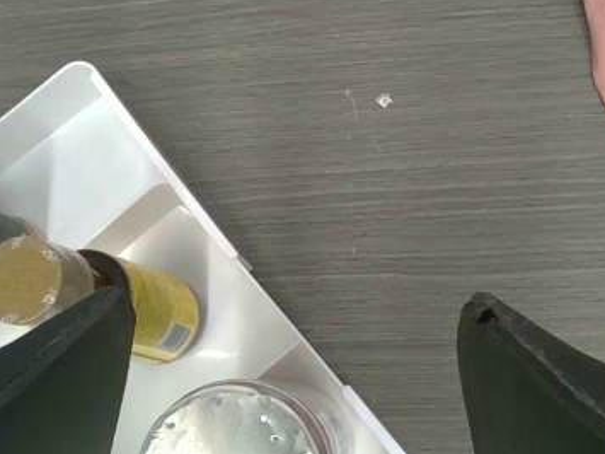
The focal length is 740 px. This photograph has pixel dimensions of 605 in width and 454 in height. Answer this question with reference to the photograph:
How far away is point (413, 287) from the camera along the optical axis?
370 millimetres

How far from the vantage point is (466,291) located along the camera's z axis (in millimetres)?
367

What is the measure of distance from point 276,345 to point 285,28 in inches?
6.83

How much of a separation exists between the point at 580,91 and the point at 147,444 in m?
0.284

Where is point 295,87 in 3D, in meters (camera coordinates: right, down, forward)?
(-0.004, -0.075, 0.399)

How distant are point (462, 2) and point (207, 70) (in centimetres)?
14.4

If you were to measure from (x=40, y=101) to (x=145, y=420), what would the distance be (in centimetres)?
17.0

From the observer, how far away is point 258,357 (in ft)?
1.198

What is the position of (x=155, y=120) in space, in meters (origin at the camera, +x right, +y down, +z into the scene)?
(-0.080, -0.059, 0.404)

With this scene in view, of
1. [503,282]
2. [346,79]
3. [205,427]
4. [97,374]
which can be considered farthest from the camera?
[346,79]

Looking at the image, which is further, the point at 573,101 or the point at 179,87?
the point at 179,87

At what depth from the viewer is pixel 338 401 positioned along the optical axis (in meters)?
0.342

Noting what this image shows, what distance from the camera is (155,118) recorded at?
405 millimetres

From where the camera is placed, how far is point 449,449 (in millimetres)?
352

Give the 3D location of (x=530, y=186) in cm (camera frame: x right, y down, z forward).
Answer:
(11.6, -2.0, 37.4)

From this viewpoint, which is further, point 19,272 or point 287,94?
point 287,94

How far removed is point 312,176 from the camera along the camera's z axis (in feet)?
1.272

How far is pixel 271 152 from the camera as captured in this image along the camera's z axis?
0.393m

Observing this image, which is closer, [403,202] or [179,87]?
[403,202]

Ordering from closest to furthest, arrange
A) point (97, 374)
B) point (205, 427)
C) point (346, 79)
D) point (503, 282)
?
1. point (97, 374)
2. point (205, 427)
3. point (503, 282)
4. point (346, 79)

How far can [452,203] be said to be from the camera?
0.376m

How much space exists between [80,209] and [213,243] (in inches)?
3.02

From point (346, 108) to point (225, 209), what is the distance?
0.275 ft
